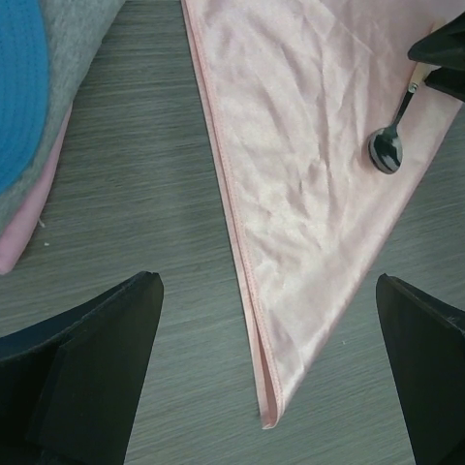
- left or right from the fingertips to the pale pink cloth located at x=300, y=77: right
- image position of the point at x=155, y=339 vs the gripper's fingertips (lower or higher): lower
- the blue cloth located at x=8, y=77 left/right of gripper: left
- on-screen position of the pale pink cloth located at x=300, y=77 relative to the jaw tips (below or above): above
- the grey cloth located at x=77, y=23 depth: 0.24 metres
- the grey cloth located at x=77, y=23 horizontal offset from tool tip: left 0.12 metres
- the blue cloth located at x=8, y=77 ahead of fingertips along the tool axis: 0.14 metres
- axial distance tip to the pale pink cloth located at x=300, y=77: 0.24 metres
